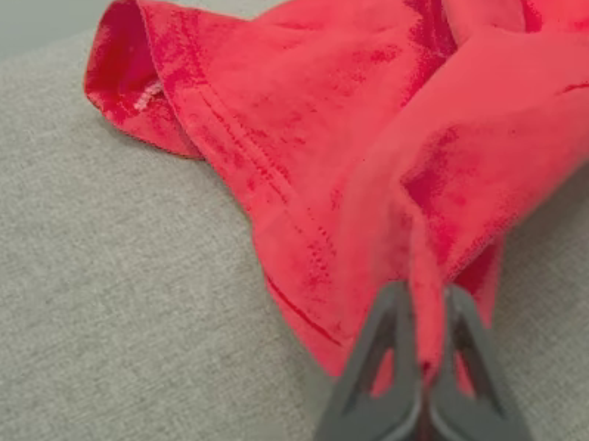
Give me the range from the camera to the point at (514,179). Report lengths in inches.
5.5 inches
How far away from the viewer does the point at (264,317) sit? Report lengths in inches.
8.2 inches
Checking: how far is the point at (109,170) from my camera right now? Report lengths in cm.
27.9 centimetres
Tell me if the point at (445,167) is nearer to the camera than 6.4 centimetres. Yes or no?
No
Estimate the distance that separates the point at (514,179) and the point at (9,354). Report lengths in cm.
15.5 centimetres
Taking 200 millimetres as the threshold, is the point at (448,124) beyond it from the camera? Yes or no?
No
